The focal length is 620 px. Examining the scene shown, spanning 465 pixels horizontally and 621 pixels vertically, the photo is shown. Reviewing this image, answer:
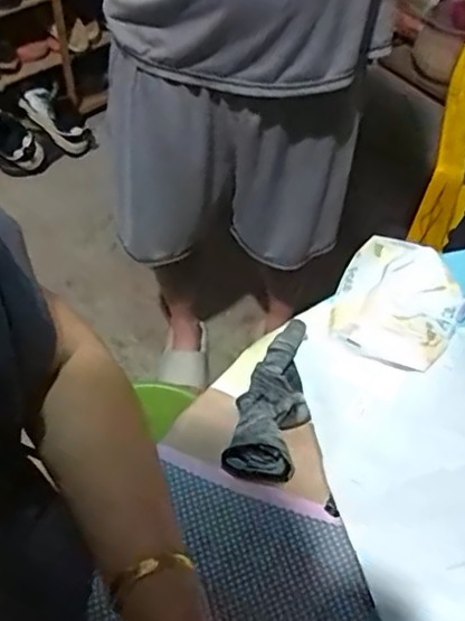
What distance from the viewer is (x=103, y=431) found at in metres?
0.415

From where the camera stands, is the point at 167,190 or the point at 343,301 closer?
the point at 343,301

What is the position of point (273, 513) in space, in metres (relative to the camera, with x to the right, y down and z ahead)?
(0.033, 0.168, 0.519)

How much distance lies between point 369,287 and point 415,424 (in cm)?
15.4

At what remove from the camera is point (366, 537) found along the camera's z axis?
0.481m

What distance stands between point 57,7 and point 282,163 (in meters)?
1.343

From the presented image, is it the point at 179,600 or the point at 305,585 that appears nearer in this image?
the point at 179,600

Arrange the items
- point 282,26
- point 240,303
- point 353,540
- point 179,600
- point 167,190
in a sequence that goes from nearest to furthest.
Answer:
point 179,600 < point 353,540 < point 282,26 < point 167,190 < point 240,303

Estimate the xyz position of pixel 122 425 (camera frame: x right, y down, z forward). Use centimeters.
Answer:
(-7.5, 7.8, 41.6)

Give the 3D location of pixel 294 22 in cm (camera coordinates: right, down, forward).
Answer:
(7.3, -34.6, 76.0)

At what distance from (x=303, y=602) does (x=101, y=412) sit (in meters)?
0.223

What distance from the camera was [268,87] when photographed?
2.693 ft

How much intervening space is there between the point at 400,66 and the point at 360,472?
95.57 inches

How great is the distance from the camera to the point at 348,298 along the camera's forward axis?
638 mm

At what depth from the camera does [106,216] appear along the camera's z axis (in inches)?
78.75

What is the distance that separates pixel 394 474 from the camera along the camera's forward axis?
0.516 meters

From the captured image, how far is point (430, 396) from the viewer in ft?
1.873

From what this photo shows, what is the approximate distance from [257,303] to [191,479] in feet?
3.797

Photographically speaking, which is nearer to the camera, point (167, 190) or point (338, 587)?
point (338, 587)

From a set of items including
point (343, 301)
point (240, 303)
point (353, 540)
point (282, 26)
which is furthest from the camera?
point (240, 303)

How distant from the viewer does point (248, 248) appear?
119.7 cm

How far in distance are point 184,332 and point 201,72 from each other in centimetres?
75.1

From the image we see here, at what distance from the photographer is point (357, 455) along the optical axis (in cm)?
53.0
